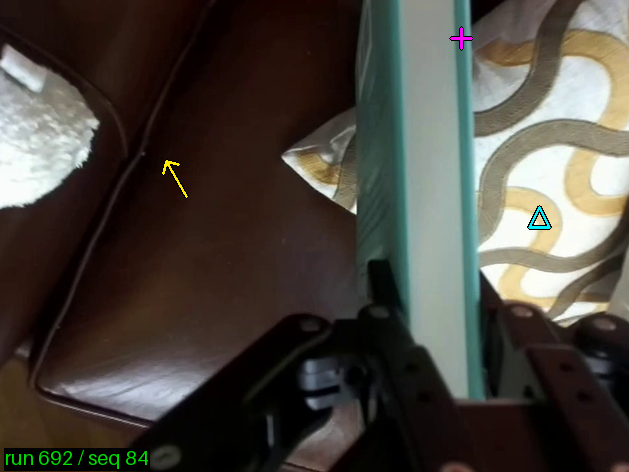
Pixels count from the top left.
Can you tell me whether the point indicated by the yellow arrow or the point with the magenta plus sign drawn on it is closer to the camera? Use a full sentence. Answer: It looks like the point with the magenta plus sign drawn on it is nearer.
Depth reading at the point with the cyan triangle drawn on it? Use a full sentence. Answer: The camera is 40 centimeters from the point with the cyan triangle drawn on it.
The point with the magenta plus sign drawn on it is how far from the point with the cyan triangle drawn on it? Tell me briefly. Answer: They're about 31 centimeters apart.
